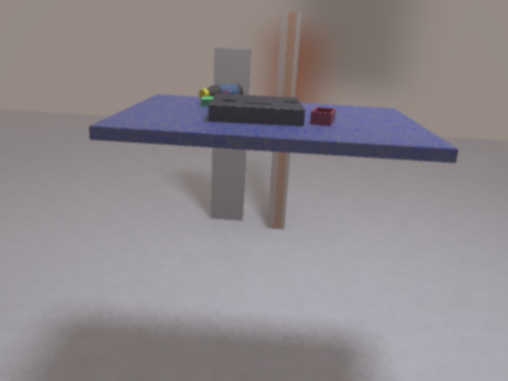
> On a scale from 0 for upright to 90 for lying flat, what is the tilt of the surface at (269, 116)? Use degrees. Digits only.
0
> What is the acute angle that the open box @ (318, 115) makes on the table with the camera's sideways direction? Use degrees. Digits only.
73
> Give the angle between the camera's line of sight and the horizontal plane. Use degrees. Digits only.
19
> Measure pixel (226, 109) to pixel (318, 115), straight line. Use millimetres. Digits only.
212
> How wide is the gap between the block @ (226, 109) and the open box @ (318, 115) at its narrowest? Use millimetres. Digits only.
16
